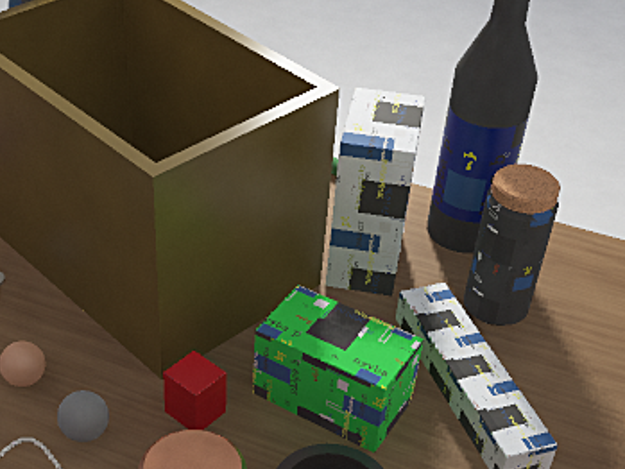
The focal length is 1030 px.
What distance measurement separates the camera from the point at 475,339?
92.4cm

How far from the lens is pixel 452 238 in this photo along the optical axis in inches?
42.12

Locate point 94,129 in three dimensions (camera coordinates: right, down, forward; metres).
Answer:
(-0.173, -0.083, 0.815)

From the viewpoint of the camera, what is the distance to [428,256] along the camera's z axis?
1.068m

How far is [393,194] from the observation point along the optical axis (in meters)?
0.942

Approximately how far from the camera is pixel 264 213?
2.939 feet

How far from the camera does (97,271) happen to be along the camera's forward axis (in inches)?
35.81

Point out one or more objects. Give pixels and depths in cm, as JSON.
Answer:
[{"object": "box", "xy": [477, 385], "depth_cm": 88.0}, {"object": "block", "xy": [194, 391], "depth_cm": 83.1}, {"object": "ball", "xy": [83, 416], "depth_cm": 81.8}]

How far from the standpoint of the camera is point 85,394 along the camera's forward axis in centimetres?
83.0

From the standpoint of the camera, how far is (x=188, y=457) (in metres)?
0.796
